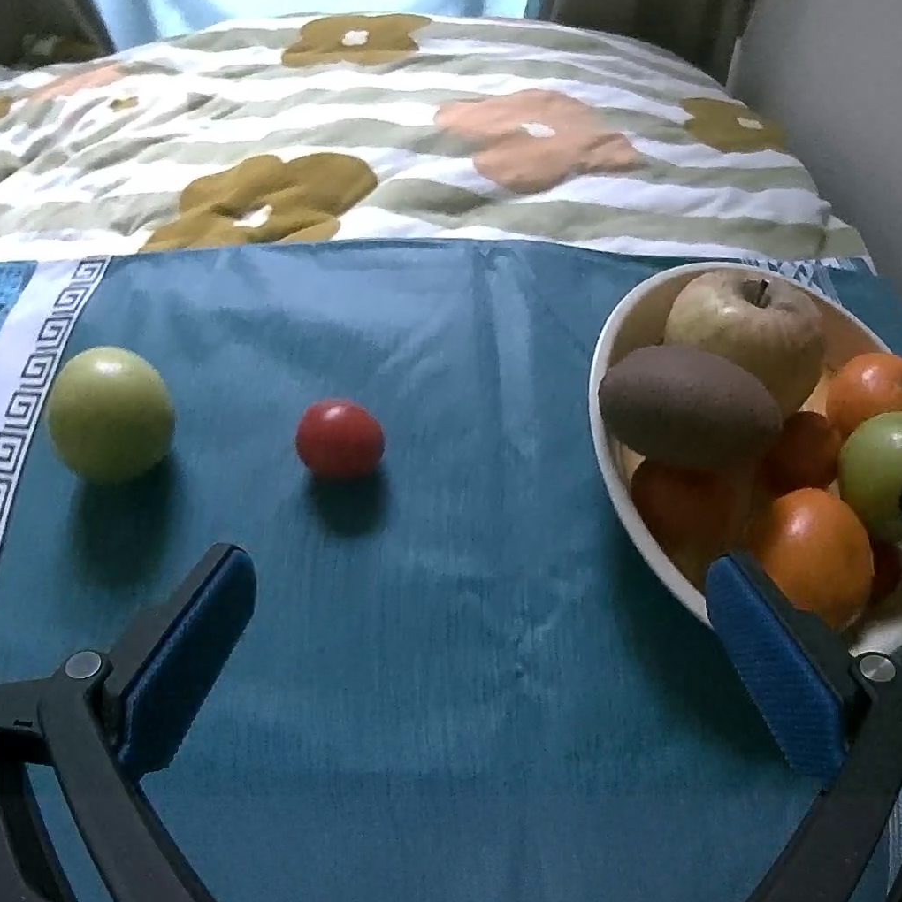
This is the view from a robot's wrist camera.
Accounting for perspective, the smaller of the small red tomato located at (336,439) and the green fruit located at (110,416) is the small red tomato.
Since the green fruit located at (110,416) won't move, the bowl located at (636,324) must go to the left in the image to meet it.
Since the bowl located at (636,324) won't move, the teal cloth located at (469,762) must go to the right in the image to meet it.
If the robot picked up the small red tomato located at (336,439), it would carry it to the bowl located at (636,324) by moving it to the right in the frame.
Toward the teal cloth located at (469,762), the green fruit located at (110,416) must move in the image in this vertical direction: down.
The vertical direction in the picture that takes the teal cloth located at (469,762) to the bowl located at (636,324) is up.
